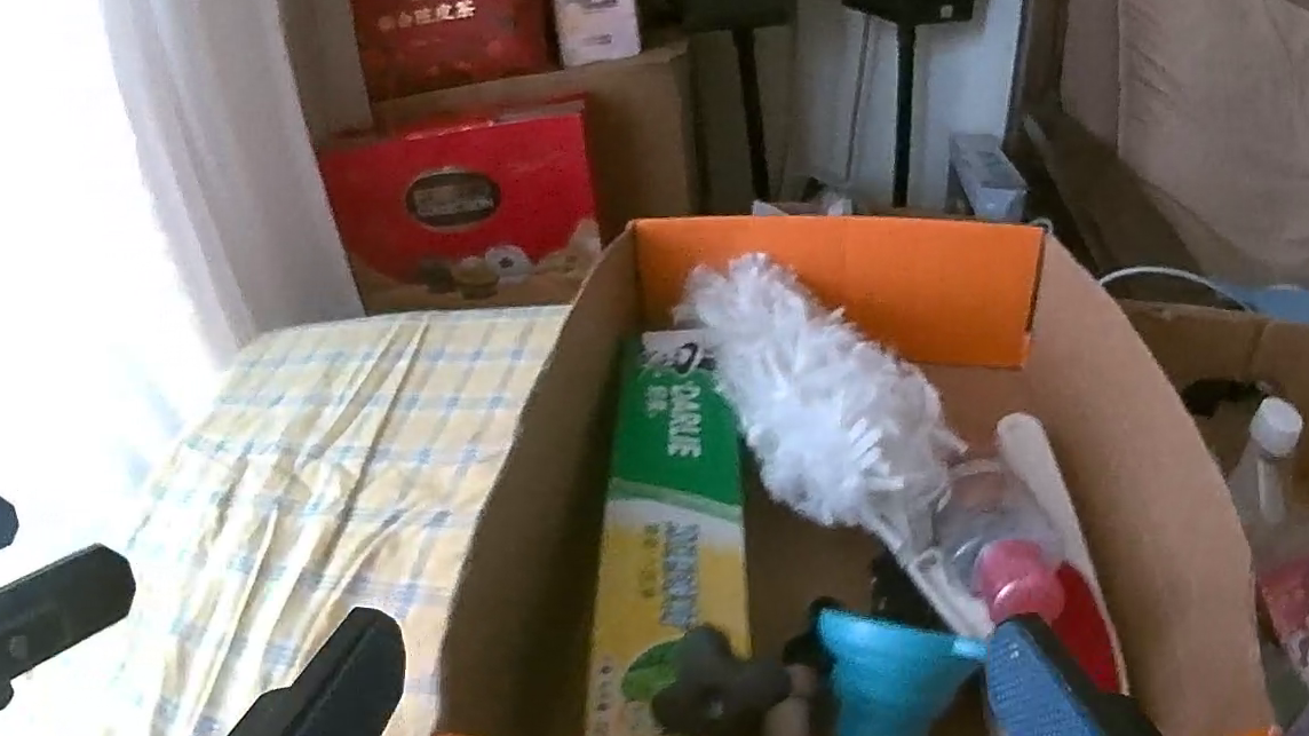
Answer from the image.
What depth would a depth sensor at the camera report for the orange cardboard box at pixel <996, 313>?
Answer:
Somewhere near 37.8 centimetres.
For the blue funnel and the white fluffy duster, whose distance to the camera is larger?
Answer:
The white fluffy duster is more distant.
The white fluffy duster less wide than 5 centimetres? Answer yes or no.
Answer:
no
